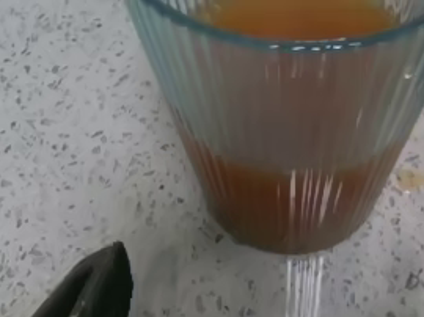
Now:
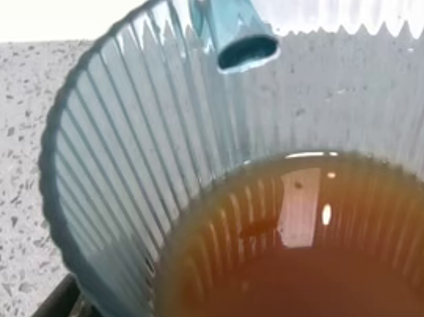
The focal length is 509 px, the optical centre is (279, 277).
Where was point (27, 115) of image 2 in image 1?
out of view
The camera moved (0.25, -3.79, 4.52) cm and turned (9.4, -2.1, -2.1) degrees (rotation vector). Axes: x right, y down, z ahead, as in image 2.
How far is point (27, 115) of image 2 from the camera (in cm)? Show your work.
Match in image 1: out of view, so can't triangulate
Depth ≈ 23.1 cm
